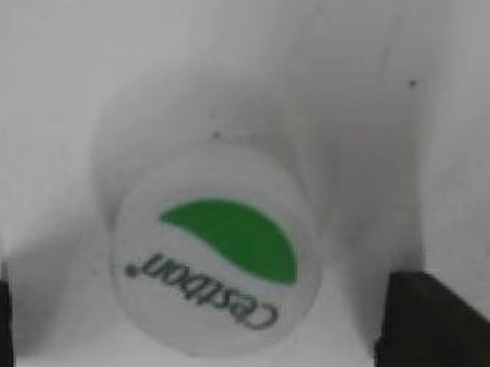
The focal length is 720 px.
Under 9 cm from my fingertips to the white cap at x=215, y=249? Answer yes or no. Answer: yes
